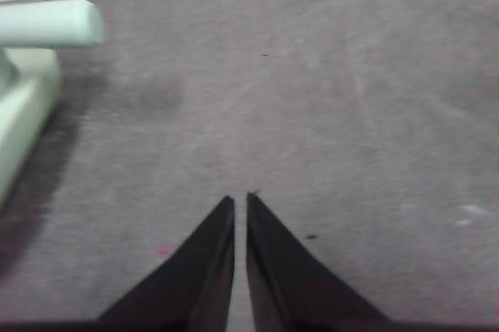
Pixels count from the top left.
Prompt: With depth held fixed, what translation aligns the gripper with the steamer handle?
Response: 0.127m to the left / 0.028m up.

Prompt: How much approach distance remains between the fingertips and the steamer handle?
Response: 0.157m.

